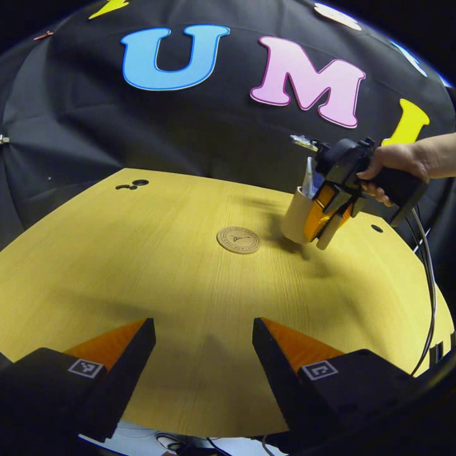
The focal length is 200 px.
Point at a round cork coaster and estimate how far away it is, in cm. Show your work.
Location: (238, 240)
Opposite edges: (216, 234), (259, 245)
Size in the image = sqrt((259 - 216)**2 + (245 - 234)**2) = 44 px
Actual size ~ 9.0 cm
Depth = focal length * actual size / size in the image = 200 * 9.0 / 44 = 40.9 cm
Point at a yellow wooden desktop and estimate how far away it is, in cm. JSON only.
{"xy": [156, 278], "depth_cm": 29.0}
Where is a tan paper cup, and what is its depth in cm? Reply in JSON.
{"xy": [294, 215], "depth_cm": 33.2}
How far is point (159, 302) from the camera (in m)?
0.254
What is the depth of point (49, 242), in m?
0.315
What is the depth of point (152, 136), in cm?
57.1
